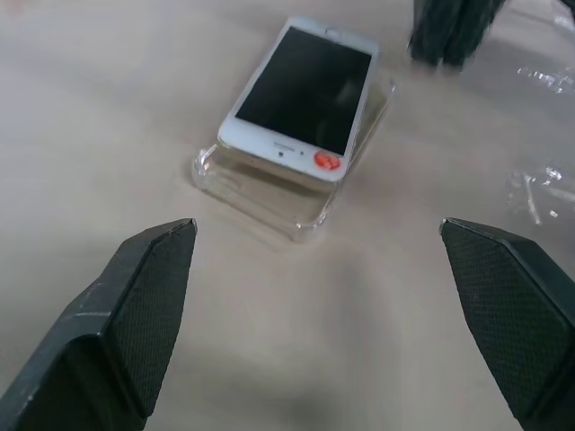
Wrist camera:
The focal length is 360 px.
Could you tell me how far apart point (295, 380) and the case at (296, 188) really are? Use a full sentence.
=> From point (295, 380) to the case at (296, 188) it is 0.075 m.
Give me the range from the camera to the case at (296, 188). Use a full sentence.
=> The distance from the camera to the case at (296, 188) is 0.149 m.
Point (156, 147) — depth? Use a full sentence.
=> Point (156, 147) is at a depth of 0.148 m.
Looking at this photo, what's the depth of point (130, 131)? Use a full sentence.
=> From where the picture was taken, point (130, 131) is about 0.149 m away.
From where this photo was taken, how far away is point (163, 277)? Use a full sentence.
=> The range from the camera to point (163, 277) is 0.075 m.
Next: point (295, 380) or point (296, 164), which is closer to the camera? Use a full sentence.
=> Of point (295, 380) and point (296, 164), the one in front from the camera's view is point (295, 380).
